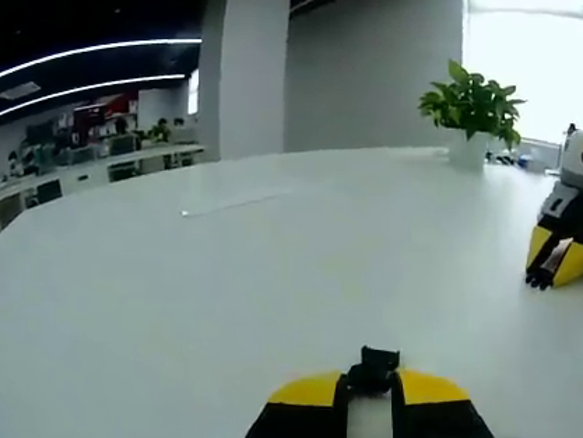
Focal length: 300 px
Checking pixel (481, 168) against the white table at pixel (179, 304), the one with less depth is the white table at pixel (179, 304).
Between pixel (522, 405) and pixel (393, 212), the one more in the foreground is pixel (522, 405).
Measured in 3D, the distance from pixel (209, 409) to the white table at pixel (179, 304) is 99 millimetres.
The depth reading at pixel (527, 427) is 75 millimetres.
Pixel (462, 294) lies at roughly 187 millimetres from the camera.
